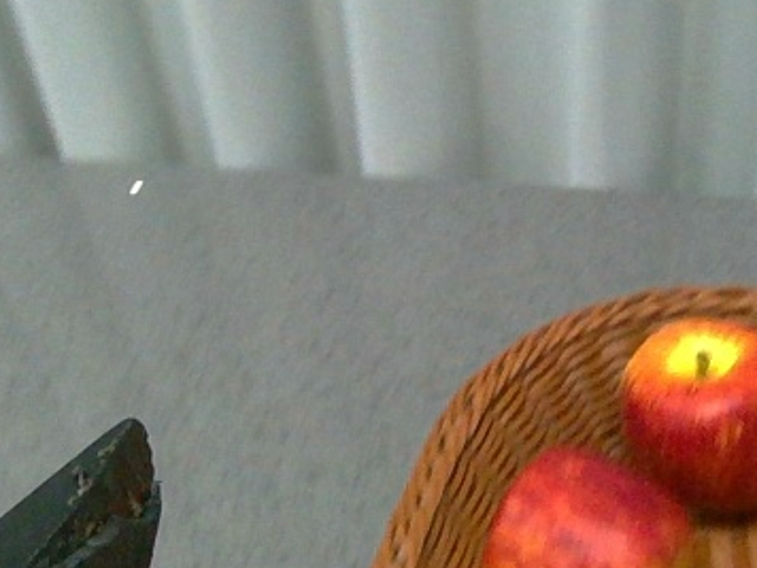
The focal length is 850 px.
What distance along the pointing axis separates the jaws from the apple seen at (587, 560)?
Around 9.9 cm
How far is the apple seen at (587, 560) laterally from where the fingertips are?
Right by 4.4 cm
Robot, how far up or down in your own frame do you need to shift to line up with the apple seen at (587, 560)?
Down by 14.1 cm
